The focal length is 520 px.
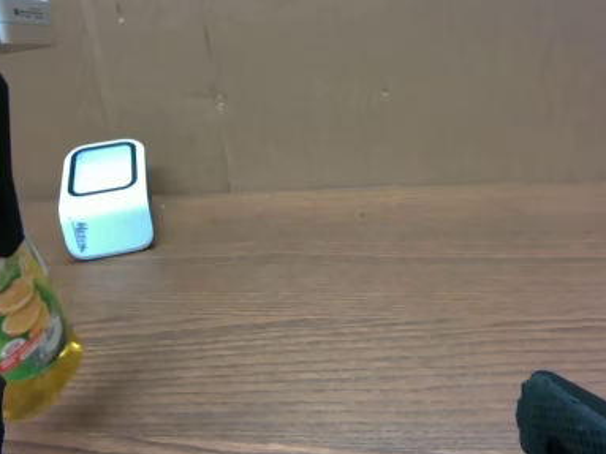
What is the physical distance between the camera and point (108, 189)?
52.0 cm

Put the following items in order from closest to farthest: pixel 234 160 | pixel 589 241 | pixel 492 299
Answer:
pixel 492 299
pixel 589 241
pixel 234 160

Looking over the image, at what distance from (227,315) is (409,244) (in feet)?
0.631

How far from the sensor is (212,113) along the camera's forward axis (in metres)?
0.611

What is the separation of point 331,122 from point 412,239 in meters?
0.177

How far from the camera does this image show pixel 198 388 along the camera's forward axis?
0.354m

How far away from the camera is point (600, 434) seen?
0.076 metres

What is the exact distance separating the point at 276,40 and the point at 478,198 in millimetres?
287

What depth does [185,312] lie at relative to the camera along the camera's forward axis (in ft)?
1.421

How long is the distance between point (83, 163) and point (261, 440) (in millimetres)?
375

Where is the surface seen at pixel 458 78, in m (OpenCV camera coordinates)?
(0.169, -0.163, 0.564)

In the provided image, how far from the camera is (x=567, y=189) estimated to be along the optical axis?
0.586m

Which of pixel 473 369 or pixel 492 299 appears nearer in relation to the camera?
pixel 473 369

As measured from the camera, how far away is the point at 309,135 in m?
0.612

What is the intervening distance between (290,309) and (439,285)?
0.127 metres

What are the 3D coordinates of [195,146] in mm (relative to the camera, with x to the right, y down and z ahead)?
(-135, -101, 634)

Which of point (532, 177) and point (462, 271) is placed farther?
point (532, 177)

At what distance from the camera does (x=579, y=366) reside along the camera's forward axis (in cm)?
35.0

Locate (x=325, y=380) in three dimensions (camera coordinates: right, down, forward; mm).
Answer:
(15, 104, 354)

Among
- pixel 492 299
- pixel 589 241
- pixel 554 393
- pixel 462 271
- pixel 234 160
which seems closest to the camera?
pixel 554 393

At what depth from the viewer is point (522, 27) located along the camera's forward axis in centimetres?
53.3

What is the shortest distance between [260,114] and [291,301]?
0.860ft
